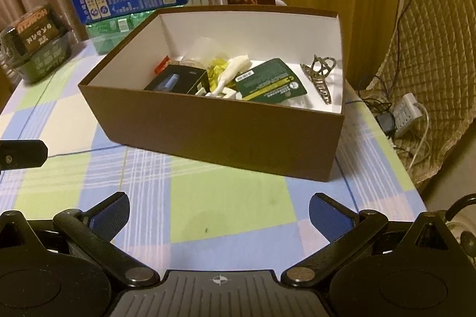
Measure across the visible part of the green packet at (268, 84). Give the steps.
Real size ≈ 8.8 cm
Edge pixels: (242, 95), (294, 74)
Size in the image = √((294 - 242)² + (95 - 74)²) = 56 px
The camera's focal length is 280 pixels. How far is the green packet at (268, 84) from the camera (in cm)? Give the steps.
Distance from the camera = focal length · real size / size in the image = 280 · 8.8 / 56 = 44.0 cm
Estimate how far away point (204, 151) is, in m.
0.35
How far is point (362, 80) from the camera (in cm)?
97.0
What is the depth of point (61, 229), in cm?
7.3
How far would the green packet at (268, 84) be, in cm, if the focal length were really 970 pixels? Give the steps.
Distance from the camera = focal length · real size / size in the image = 970 · 8.8 / 56 = 152.4 cm
